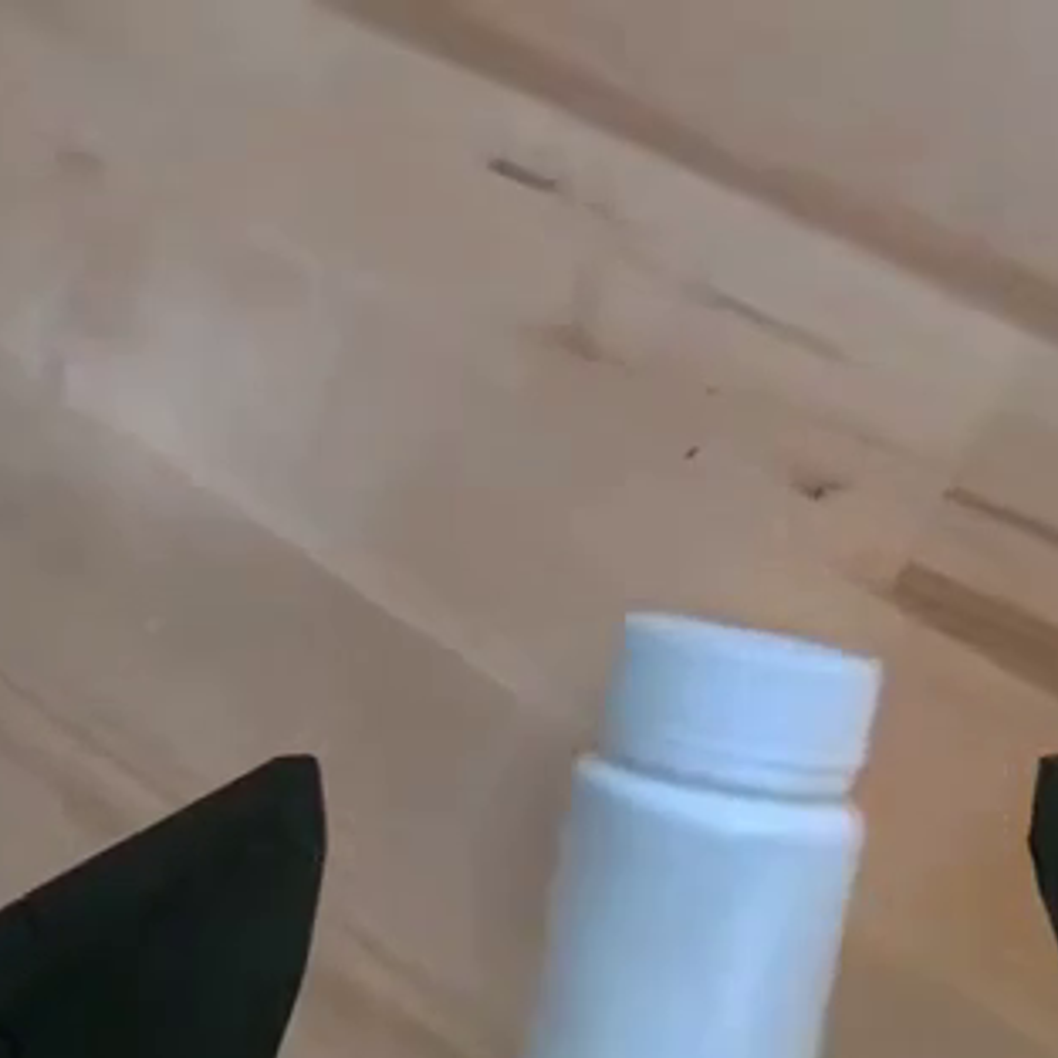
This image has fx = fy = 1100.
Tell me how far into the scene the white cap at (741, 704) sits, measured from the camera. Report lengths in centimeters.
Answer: about 13.4 centimeters
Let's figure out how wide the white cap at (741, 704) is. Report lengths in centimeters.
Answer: about 1.9 centimeters
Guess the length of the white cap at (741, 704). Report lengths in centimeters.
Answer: about 3.3 centimeters
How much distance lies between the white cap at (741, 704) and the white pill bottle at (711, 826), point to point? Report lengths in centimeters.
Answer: about 1.5 centimeters
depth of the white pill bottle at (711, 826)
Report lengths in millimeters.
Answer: about 133 millimeters
